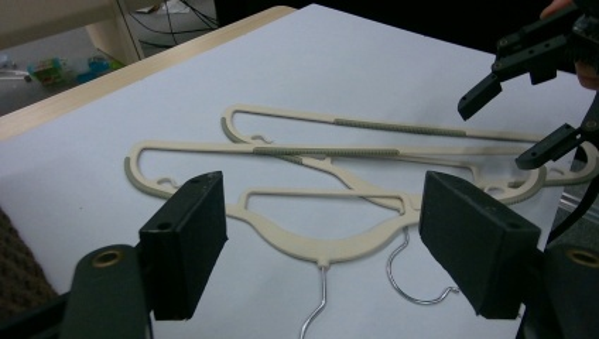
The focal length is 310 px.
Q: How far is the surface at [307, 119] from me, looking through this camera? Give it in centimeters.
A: 37.3 cm
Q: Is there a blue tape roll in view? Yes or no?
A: no
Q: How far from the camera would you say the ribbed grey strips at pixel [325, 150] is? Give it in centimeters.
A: 33.1 cm
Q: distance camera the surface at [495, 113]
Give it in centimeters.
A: 38.1 cm
